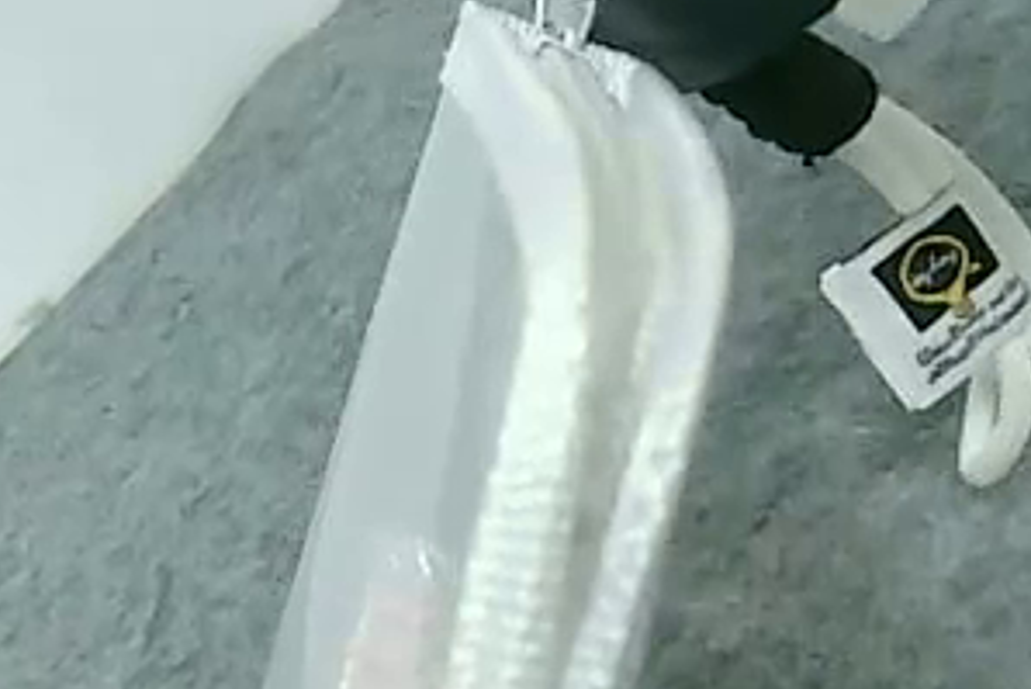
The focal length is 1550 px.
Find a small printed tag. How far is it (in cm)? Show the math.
Position in the image: (928, 299)
Edge pixels: (866, 348), (996, 250)
Size in pixels = √((996 − 866)² + (348 − 250)²) = 163 px
Real size ≈ 2.6 cm
Distance = focal length × real size / size in pixels = 1550 × 2.6 / 163 = 24.7 cm
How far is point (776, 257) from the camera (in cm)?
32.7
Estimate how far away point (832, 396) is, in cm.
30.1
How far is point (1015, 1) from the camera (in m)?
0.340
